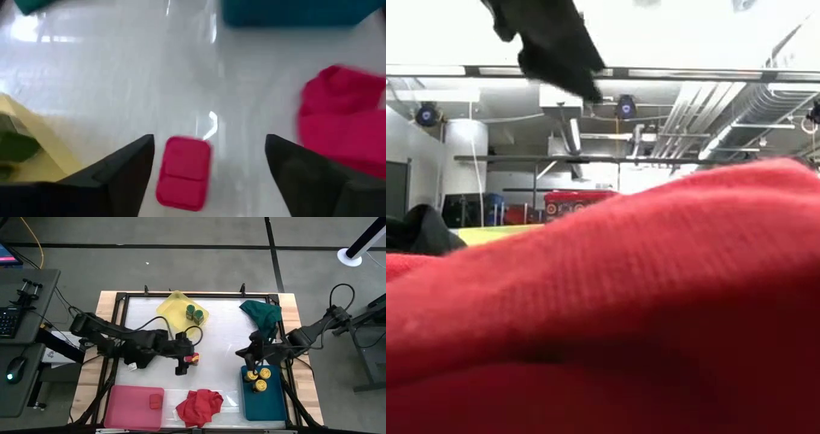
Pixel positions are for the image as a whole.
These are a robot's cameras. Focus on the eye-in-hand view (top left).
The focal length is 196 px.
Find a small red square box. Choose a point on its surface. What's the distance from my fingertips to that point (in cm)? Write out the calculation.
Where the fingertips would meet: at (212, 144), depth ≈ 11.0 cm
Small red square box: at (184, 172), depth ≈ 18.5 cm
Forward = object depth − fingertip depth = 18.5 − 11.0 = 7.5 cm
Right of the fingertips ≈ -2.0 cm
Down from the fingertips ≈ 3.9 cm
Straight-line distance = √(forward² + right² + down²) = √(7.5² + (-2.0)² + 3.9²) = 8.7 cm
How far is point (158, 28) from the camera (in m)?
0.364
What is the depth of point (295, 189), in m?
0.079
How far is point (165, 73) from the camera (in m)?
0.328
